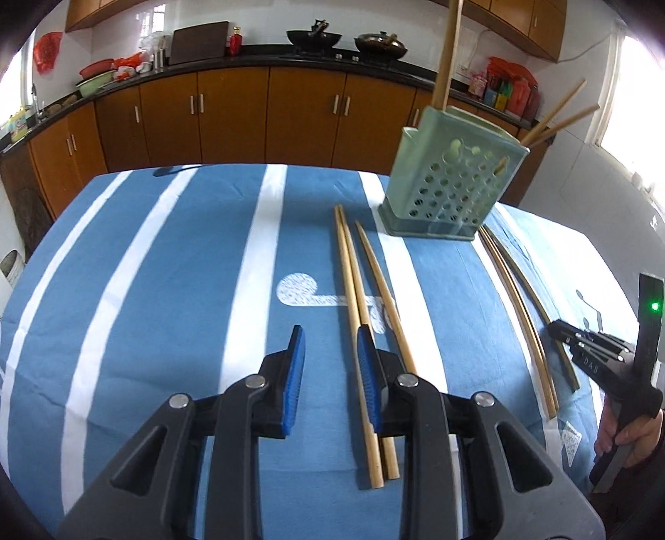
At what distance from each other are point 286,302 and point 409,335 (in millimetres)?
98

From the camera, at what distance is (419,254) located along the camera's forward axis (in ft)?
0.83

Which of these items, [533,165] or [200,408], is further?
[533,165]

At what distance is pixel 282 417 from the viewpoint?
0.214ft

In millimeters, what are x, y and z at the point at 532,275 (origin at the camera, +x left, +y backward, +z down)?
(-274, -270, 6)

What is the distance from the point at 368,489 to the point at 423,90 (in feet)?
4.83

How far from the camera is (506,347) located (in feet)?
0.62

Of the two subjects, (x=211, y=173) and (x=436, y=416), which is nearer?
(x=436, y=416)

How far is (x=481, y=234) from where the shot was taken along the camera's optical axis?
306 mm

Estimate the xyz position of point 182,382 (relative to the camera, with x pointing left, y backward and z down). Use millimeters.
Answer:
(97, -135, 73)

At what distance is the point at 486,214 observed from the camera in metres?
0.26

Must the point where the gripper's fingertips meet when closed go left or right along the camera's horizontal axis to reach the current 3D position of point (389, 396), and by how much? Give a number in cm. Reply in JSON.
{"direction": "right", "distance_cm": 1.9}

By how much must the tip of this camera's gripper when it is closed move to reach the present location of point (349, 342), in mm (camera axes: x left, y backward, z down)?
(-13, -47, 16)

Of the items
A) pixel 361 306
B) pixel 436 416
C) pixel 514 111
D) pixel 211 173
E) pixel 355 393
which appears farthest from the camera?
pixel 514 111

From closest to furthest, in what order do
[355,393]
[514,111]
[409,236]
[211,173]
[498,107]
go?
[355,393]
[409,236]
[211,173]
[514,111]
[498,107]

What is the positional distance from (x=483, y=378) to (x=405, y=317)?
0.09 meters

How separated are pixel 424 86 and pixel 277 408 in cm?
145.4

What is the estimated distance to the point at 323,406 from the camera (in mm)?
144

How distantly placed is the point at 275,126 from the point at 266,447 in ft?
4.45

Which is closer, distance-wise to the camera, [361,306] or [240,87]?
[361,306]

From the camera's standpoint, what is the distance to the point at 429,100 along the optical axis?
106.1cm

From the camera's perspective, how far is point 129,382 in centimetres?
12.2

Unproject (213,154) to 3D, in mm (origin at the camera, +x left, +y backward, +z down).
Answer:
(660, -1212, -654)

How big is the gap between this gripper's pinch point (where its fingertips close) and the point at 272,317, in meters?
0.07

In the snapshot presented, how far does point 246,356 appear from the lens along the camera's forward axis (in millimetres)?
157

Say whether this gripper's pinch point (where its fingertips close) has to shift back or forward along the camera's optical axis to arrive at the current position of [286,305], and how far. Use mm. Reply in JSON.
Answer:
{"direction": "forward", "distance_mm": 59}

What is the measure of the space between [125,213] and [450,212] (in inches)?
14.98
